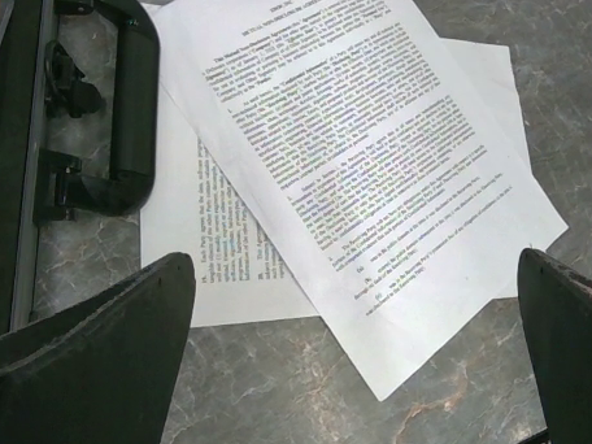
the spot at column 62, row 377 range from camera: 8.9 cm.
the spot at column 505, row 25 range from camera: 45.8 cm.
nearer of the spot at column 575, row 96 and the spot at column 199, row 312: The spot at column 199, row 312.
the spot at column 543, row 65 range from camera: 46.0 cm.
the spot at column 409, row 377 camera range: 36.7 cm.
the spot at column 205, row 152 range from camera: 36.0 cm.
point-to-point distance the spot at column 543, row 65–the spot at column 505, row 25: 4.8 cm.
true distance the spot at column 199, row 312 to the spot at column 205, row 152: 9.9 cm.
